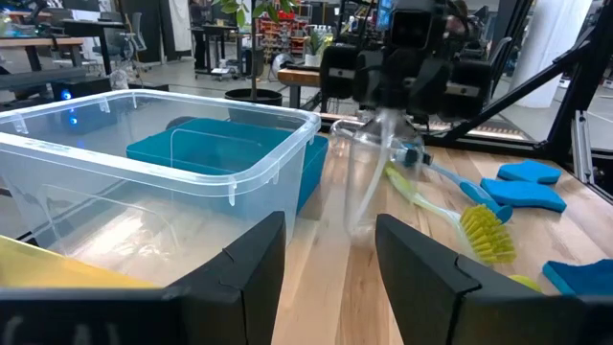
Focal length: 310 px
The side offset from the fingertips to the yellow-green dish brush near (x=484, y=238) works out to 18 centimetres right.
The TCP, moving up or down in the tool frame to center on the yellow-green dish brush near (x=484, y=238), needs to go 13 centimetres down.
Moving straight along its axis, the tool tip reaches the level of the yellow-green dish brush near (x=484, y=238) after 20 centimetres.
